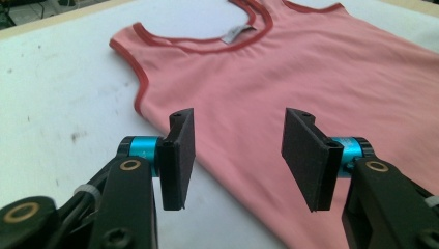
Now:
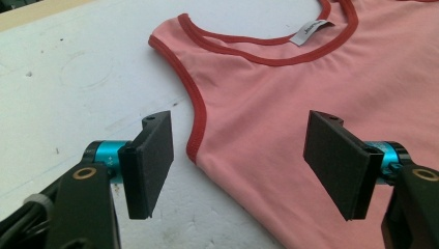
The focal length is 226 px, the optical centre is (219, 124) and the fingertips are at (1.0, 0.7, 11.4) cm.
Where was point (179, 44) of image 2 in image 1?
[133, 44]
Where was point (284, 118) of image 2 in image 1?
[209, 90]
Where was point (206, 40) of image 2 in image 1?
[155, 41]
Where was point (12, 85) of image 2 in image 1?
out of view
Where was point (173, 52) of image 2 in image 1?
[127, 49]
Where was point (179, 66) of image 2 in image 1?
[130, 58]
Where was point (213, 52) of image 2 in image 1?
[157, 47]
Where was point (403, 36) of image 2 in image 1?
[305, 35]
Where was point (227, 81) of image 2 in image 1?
[167, 66]
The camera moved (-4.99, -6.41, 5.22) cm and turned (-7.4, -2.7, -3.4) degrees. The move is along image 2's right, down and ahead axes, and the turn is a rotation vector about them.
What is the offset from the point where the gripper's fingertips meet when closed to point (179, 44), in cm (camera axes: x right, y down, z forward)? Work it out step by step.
In image 1: (133, 44)
Lens distortion: small
Without the rotation = (133, 44) rotated by (7.4, 2.7, 3.4) degrees = (146, 6)
Disparity in y = 6 - 44 = -38 px
Pixels from centre = 6 - 124 = -118 px
Depth = (focal length * move down - pixels from centre * move ahead) / disparity = (226 * (-6.41) - (-118) * 5.22) / (-38) = (-1448.66 - (-615.96)) / (-38) = -832.7 / (-38) = 21.9 cm
Right of the camera = (x - centre x) * depth / focal length = (179 - 219) * 21.9 / 226 = -3.9 cm
Down from the camera = (y - centre y) * depth / focal length = (44 - 124) * 21.9 / 226 = -7.8 cm
From the fingertips = (right, down, depth) - fingertips = (-3.9, -7.8, 21.9) - (1.0, 0.7, 11.4) = (-4.9, -8.5, 10.5) cm
Between the fingers? no
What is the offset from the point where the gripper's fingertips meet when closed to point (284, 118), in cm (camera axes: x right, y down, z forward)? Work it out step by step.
In image 1: (209, 90)
Lens distortion: small
Without the rotation = (209, 90) rotated by (7.4, 2.7, 3.4) degrees = (223, 59)
Disparity in x = 223 - 284 = -61 px
Pixels from centre = 223 - 219 = 4 px
Depth = (focal length * move right - pixels from centre * move ahead) / disparity = (226 * (-4.99) - 4 * 5.22) / (-61) = (-1127.74 - 20.88) / (-61) = -1148.62 / (-61) = 18.8 cm
Right of the camera = (x - centre x) * depth / focal length = (284 - 219) * 18.8 / 226 = 5.4 cm
Down from the camera = (y - centre y) * depth / focal length = (118 - 124) * 18.8 / 226 = -0.5 cm
From the fingertips = (right, down, depth) - fingertips = (5.4, -0.5, 18.8) - (1.0, 0.7, 11.4) = (4.4, -1.2, 7.4) cm
Between the fingers? no
